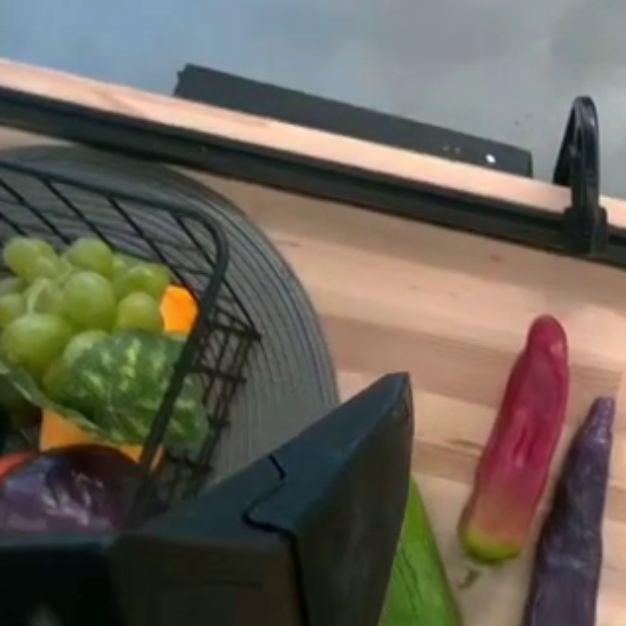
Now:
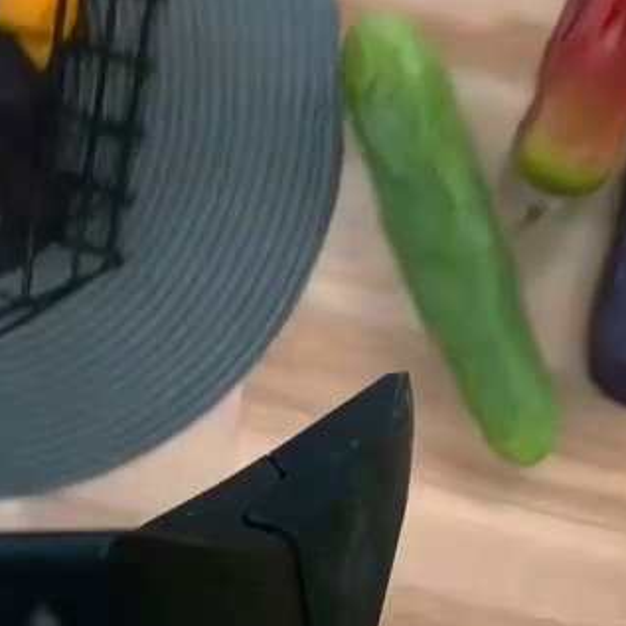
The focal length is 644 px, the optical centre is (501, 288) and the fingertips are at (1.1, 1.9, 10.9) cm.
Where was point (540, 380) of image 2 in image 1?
out of view
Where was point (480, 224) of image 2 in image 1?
[436, 589]
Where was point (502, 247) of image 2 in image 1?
[451, 605]
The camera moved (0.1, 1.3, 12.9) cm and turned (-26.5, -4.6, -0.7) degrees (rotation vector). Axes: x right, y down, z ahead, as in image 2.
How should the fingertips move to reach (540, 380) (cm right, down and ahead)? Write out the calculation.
Same point in image 1: out of view, so can't triangulate
Depth by eye ≈ 23.8 cm
Right of the camera = (x − centre x) × depth ÷ focal length = (540 − 501) × 23.8 ÷ 644 = 1.4 cm
Down from the camera = (y − centre y) × depth ÷ focal length = (380 − 288) × 23.8 ÷ 644 = 3.4 cm
Offset = (right, down, depth) − fingertips = (1.4, 3.4, 23.8) − (1.1, 1.9, 10.9) = (0.3, 1.5, 12.9) cm
Between the fingers? no
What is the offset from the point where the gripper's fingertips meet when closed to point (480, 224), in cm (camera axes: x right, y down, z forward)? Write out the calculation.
Same point in image 1: (436, 589)
Lens distortion: small
Corrected for the turn = (436, 589) rotated by (26.5, 4.6, 0.7) degrees = (491, 271)
Parallax in y = 271 − 224 = 47 px
Pixels from centre = 271 − 288 = -17 px
Depth = (focal length × move down − pixels from centre × move ahead) ÷ parallax = (644 × 1.3 − (-17) × 12.9) ÷ 47 = (837.2 − (-219.3)) ÷ 47 = 1056.5 ÷ 47 = 22.5 cm
Right of the camera = (x − centre x) × depth ÷ focal length = (480 − 501) × 22.5 ÷ 644 = -0.7 cm
Down from the camera = (y − centre y) × depth ÷ focal length = (224 − 288) × 22.5 ÷ 644 = -2.2 cm
Offset = (right, down, depth) − fingertips = (-0.7, -2.2, 22.5) − (1.1, 1.9, 10.9) = (-1.8, -4.1, 11.6) cm
Between the fingers? no
